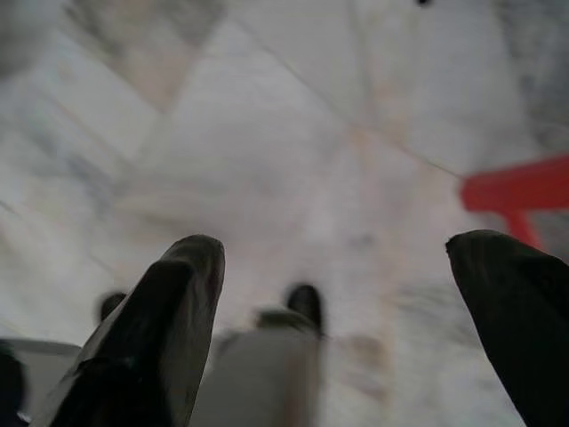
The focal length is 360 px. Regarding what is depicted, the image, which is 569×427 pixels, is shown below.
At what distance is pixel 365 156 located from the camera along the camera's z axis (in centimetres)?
64.4

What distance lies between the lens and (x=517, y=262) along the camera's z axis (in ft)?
0.242

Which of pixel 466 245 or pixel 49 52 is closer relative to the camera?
pixel 466 245

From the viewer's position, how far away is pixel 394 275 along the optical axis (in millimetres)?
626

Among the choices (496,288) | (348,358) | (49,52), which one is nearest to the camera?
(496,288)

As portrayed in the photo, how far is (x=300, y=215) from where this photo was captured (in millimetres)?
643

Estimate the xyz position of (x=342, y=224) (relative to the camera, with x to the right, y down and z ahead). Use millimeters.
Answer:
(100, 26, 638)

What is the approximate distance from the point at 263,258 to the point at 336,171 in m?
0.203

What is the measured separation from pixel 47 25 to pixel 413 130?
84.6cm

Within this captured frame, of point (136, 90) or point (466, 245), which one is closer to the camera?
point (466, 245)

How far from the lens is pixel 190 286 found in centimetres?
7.1

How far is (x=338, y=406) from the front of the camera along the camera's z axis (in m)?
0.619

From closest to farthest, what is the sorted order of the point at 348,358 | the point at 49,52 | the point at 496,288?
the point at 496,288 < the point at 348,358 < the point at 49,52

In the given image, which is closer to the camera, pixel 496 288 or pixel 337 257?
pixel 496 288

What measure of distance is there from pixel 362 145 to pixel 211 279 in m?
0.595

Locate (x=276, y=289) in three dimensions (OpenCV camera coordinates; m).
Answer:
(-0.016, 0.141, 0.637)

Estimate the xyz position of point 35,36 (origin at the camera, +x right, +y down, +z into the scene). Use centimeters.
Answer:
(-57.7, -39.8, 81.8)

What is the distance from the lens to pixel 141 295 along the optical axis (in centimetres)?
6.8

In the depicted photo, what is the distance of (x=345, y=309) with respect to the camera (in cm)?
62.8

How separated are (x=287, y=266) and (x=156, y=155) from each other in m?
0.320

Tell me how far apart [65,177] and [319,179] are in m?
0.483

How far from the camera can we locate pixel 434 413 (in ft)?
1.998

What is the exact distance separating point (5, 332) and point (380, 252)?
27.49 inches
